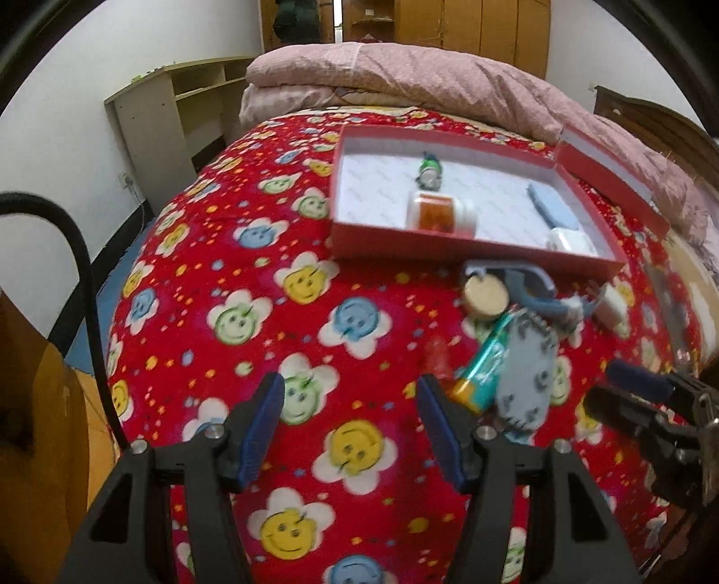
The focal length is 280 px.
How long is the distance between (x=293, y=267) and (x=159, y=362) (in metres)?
0.111

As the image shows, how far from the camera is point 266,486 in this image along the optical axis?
11.3cm

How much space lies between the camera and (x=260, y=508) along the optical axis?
0.106 meters

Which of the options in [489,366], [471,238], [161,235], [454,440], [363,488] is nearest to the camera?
[454,440]

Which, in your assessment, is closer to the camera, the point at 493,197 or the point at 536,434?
the point at 536,434

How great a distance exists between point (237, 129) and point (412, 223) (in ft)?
7.083

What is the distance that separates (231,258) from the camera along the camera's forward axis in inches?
7.33

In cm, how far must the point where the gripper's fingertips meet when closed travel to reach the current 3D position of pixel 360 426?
2.7

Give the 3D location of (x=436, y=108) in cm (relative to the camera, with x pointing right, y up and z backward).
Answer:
(23.6, 53.1, -56.9)

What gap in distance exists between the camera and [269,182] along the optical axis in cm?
23.9

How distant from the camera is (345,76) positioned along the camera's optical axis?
1.709ft

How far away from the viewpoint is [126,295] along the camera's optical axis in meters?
0.180

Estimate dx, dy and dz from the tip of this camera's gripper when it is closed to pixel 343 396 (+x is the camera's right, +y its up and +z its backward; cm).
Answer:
(-0.2, -1.2, -1.0)

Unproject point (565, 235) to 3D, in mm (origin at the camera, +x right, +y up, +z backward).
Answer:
(191, 63, -181)

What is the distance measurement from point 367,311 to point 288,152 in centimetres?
24.3

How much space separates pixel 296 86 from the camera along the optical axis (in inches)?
22.19

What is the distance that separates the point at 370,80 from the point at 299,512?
80.1 centimetres

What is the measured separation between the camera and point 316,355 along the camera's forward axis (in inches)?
5.99

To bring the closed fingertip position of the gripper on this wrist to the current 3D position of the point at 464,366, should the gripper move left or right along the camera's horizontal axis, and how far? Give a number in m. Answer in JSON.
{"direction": "right", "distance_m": 0.068}

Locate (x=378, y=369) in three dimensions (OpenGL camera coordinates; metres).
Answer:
(0.017, -0.034, -0.148)

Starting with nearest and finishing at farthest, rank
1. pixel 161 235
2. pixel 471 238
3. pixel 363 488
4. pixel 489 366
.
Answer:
pixel 363 488 → pixel 489 366 → pixel 471 238 → pixel 161 235

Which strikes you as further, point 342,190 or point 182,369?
point 342,190

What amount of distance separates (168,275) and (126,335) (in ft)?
0.192

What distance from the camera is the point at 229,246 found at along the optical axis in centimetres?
19.3

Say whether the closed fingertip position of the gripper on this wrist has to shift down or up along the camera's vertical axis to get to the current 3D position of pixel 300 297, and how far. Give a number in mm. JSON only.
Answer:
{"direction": "up", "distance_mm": 41}

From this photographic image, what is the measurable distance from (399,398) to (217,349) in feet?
0.354

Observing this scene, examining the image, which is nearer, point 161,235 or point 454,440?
point 454,440
